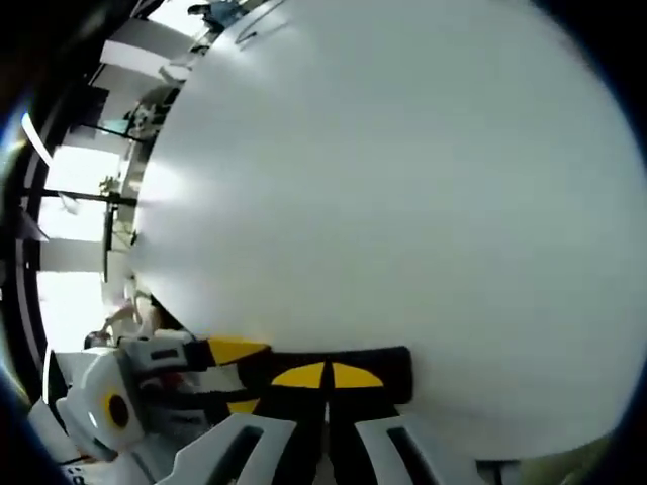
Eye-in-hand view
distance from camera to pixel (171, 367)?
Around 11.0 cm.
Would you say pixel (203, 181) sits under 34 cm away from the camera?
Yes
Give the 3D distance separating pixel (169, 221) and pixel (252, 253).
About 23.2 cm.
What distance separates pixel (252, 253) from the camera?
Roughly 17.7 cm.
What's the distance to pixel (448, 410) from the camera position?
Its depth is about 9.5 cm.
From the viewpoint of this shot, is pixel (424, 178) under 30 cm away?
Yes
